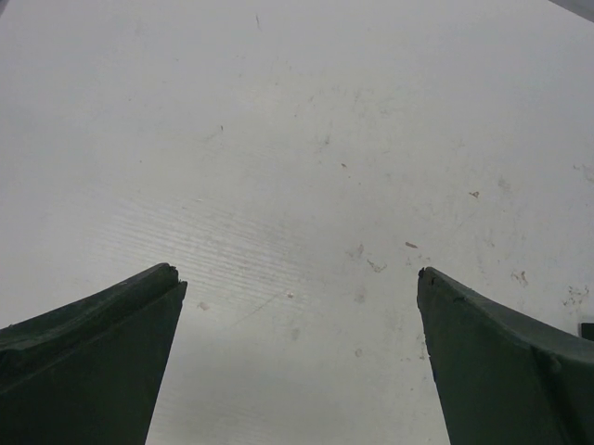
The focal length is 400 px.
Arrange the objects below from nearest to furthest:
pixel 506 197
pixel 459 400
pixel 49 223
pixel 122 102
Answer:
1. pixel 459 400
2. pixel 49 223
3. pixel 122 102
4. pixel 506 197

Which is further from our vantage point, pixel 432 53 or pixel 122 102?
pixel 432 53

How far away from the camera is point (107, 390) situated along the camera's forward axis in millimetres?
97

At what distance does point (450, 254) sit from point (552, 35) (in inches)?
12.36

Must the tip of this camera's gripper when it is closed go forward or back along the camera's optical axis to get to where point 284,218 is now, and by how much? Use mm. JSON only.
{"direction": "forward", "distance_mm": 203}

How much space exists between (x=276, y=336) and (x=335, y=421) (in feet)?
0.278

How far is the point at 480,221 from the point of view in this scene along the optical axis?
0.396 meters

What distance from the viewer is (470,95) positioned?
16.69 inches

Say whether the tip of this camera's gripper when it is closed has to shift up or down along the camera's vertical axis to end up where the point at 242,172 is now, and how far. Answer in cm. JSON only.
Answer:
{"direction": "up", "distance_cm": 6.2}

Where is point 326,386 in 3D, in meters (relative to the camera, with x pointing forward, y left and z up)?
(0.330, -0.024, -0.136)

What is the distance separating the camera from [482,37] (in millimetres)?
444

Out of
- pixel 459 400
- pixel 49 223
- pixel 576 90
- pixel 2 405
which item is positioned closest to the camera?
pixel 2 405

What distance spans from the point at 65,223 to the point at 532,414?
1.087 ft

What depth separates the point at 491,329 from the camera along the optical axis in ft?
0.279

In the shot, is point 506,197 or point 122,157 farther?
point 506,197

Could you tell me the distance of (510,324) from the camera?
88mm

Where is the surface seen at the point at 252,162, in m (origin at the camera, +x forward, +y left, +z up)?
(0.357, 0.039, 0.053)

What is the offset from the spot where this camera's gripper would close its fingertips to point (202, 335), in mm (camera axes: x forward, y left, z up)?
(169, 74, -70)

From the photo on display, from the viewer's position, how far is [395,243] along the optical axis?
1.216 feet

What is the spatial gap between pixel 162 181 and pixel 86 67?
0.117 meters

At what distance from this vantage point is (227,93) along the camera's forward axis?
36.6 centimetres

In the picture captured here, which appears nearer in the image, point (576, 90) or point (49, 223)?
point (49, 223)

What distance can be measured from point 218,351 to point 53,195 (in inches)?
6.98

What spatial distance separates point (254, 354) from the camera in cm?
32.3

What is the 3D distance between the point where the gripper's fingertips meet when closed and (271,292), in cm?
19.3

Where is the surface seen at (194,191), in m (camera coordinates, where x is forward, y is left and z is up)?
(0.341, 0.086, 0.026)

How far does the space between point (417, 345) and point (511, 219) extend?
16.8 cm
